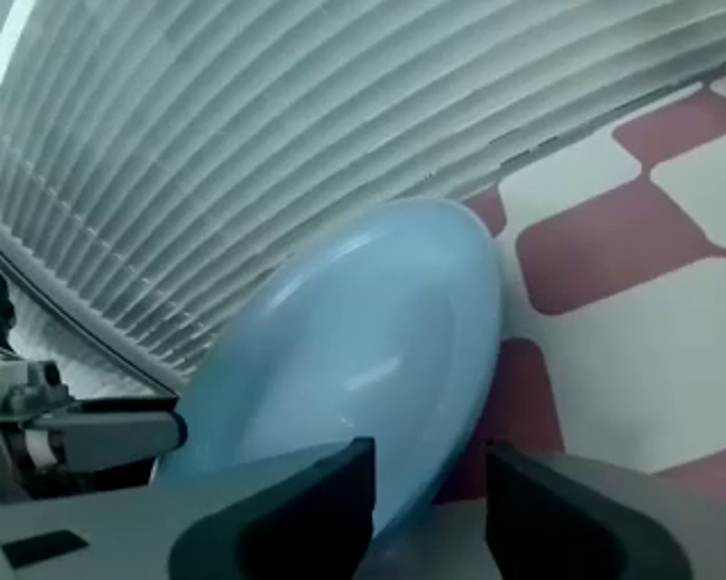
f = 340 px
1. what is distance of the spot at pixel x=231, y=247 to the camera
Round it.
36 cm
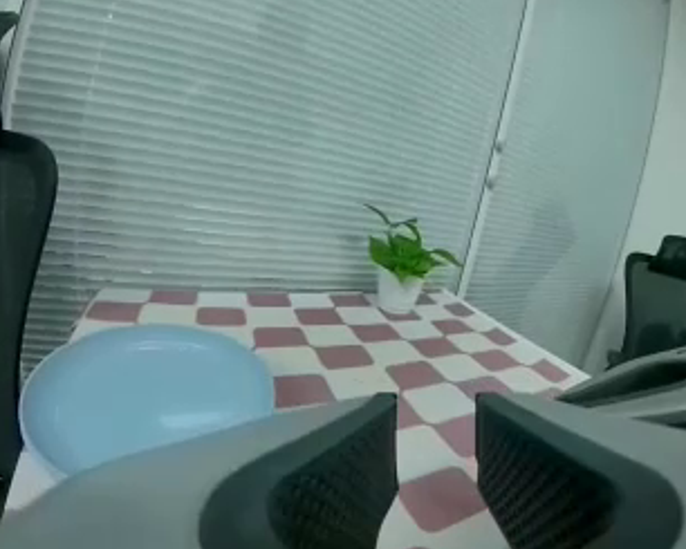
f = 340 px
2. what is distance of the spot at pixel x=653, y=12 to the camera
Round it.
87 cm
